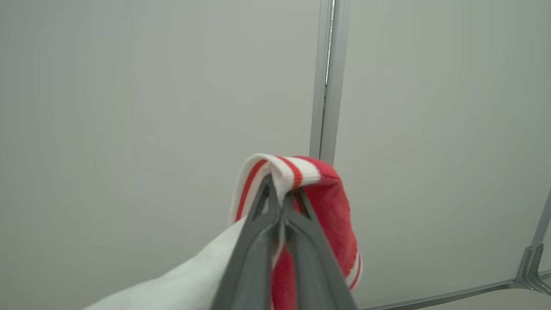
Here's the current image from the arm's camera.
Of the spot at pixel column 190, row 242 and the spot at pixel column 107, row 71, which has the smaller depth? The spot at pixel column 107, row 71.
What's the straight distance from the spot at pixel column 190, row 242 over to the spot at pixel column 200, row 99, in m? ~0.286m.
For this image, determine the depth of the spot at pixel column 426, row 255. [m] ~0.617m.
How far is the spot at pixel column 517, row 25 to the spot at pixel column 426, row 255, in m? ~0.581m.
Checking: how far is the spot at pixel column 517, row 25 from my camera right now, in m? ~0.506m.
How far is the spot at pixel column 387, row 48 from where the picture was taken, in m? ~0.479m.
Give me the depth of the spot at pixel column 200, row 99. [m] ~0.443m.
